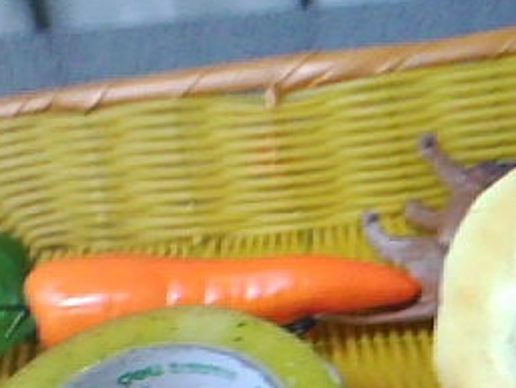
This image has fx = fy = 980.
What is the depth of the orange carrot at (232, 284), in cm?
35.6
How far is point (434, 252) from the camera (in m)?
0.368
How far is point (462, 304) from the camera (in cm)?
33.8
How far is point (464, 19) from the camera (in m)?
0.575
